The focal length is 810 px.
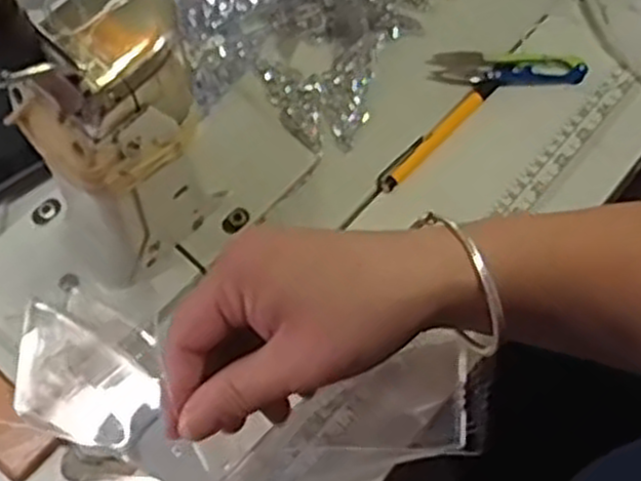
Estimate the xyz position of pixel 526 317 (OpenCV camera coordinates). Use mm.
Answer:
(91, 34, 356)

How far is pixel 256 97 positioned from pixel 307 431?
0.697ft

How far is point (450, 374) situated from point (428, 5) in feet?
0.870

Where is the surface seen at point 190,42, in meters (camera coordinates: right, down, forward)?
(-0.082, -0.126, 0.518)

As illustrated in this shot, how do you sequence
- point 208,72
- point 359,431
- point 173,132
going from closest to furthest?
point 173,132 → point 359,431 → point 208,72

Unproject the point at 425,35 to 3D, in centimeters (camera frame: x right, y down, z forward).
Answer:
(7.3, -14.3, 55.6)

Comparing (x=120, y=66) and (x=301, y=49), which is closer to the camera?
(x=120, y=66)

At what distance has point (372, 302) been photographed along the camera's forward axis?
1.024 feet

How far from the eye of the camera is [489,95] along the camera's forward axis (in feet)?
1.729

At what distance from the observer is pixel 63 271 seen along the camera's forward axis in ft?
1.572

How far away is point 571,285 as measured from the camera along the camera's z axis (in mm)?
347

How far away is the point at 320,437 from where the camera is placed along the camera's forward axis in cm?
44.1

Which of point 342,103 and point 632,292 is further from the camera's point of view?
point 342,103

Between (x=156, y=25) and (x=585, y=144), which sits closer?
(x=156, y=25)

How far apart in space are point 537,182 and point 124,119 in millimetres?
271

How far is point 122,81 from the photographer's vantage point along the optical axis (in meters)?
0.333

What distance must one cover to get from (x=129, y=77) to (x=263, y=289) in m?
0.104

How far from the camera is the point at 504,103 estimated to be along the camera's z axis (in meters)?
0.528

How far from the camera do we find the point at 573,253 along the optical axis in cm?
34.3

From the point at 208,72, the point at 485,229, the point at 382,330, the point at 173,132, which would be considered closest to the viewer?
the point at 382,330

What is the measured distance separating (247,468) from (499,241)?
7.27 inches

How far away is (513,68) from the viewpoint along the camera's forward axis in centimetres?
53.6

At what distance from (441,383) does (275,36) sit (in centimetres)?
25.1
